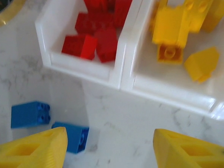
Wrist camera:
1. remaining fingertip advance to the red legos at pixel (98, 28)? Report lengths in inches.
6.9 in.
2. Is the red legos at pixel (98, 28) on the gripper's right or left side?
It's left for the red legos at pixel (98, 28).
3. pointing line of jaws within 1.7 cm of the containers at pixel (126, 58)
Nope
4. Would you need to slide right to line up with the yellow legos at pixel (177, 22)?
Yep
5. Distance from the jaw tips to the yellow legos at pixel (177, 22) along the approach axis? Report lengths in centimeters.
Approx. 11.0 cm.
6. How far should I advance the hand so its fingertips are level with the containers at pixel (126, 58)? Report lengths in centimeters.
Close to 8.9 cm.
